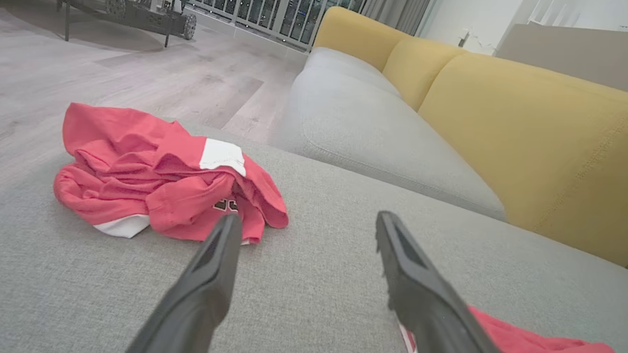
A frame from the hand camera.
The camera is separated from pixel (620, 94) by 77 centimetres.
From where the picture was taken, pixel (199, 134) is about 50 centimetres away.
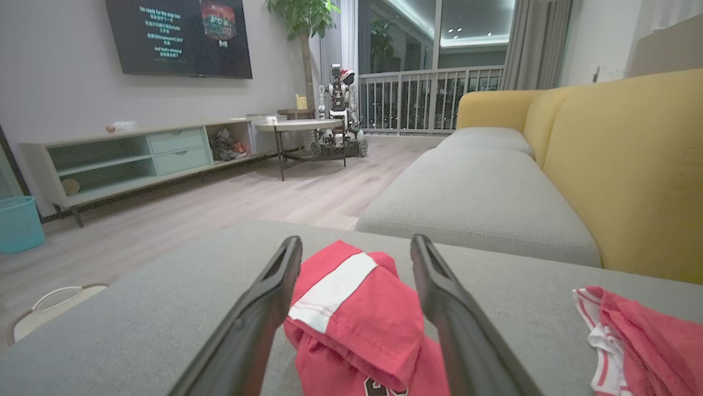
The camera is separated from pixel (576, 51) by 234 centimetres.
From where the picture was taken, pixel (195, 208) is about 183 centimetres away.
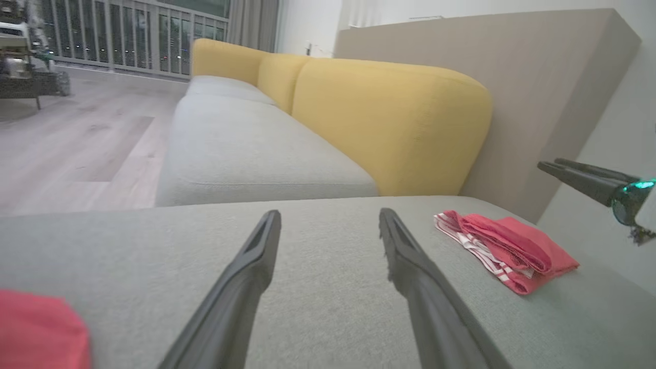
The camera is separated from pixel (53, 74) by 195 centimetres.
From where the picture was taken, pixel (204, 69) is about 244 centimetres away.
